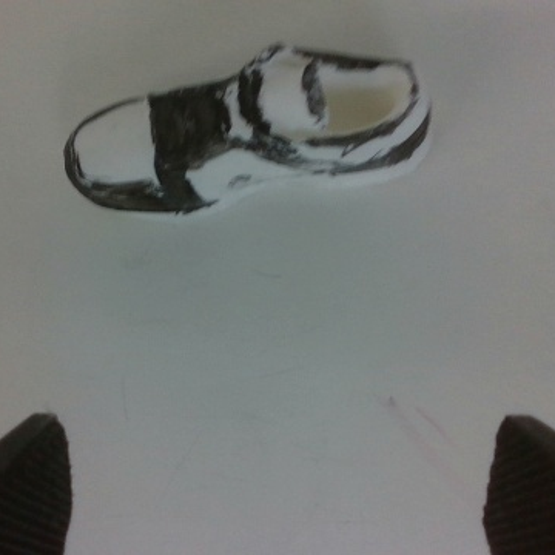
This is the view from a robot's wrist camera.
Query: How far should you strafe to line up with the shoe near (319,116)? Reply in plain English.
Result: 2.4 centimeters to the right, roughly.
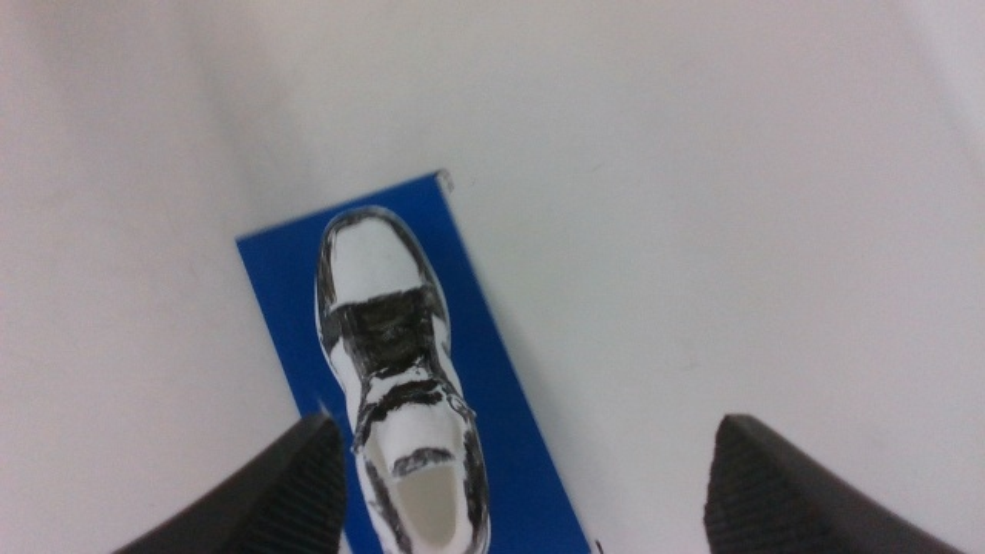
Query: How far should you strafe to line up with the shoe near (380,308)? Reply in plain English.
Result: 4.8 centimeters to the left, roughly.
